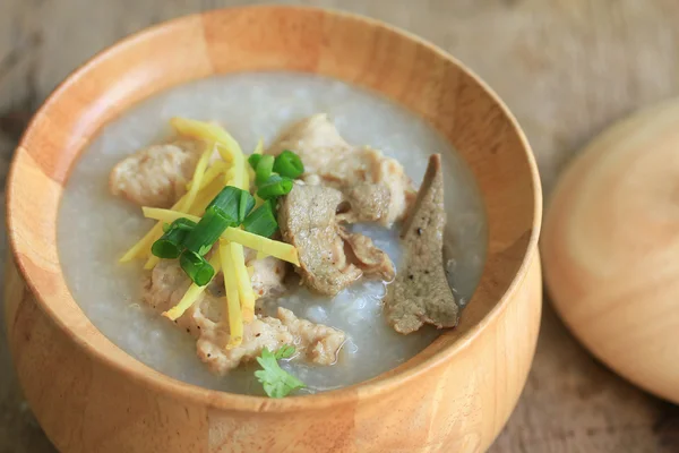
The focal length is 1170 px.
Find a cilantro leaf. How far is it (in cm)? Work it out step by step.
Pixel: (276, 373)
Endpoints: (266, 348), (283, 395)
Size in pixels = √((283 − 266)² + (395 − 348)²) = 50 px
True size ≈ 1.2 cm
Distance = focal length × true size / size in pixels = 1170 × 1.2 / 50 = 28.1 cm
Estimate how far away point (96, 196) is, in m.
0.335
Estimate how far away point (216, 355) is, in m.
0.288
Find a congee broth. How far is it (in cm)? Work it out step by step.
Pixel: (272, 232)
Endpoints: (58, 229), (486, 239)
Size in pixels = √((486 − 58)² + (239 − 229)²) = 428 px
True size ≈ 11.6 cm
Distance = focal length × true size / size in pixels = 1170 × 11.6 / 428 = 31.7 cm
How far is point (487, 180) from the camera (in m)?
0.340
